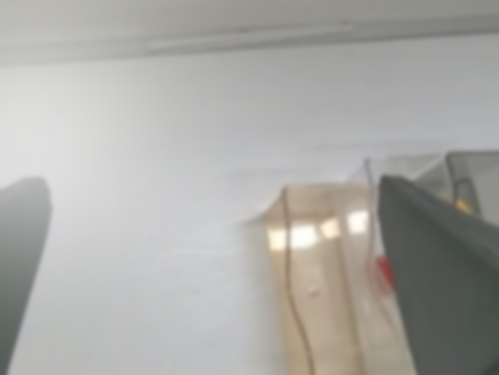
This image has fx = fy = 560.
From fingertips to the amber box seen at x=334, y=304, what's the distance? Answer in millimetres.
380 millimetres
